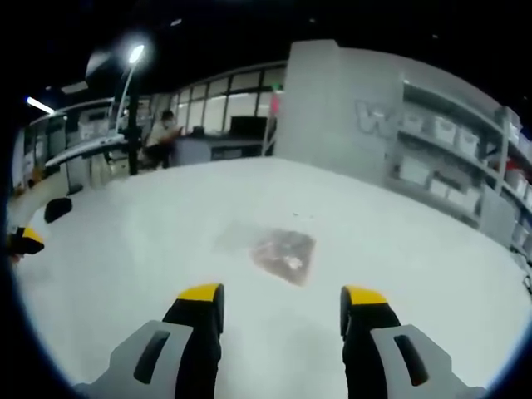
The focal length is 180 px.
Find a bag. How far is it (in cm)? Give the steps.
Pixel: (283, 252)
Edges: (259, 240), (310, 264)
Span in pixels = √((310 − 259)² + (264 − 240)²) = 56 px
Real span ≈ 8.1 cm
Distance = focal length × real span / span in pixels = 180 × 8.1 / 56 = 26.0 cm
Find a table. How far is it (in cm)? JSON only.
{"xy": [416, 274], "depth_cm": 20.4}
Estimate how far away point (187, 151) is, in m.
2.09
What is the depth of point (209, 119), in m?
3.99
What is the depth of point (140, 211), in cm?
26.9
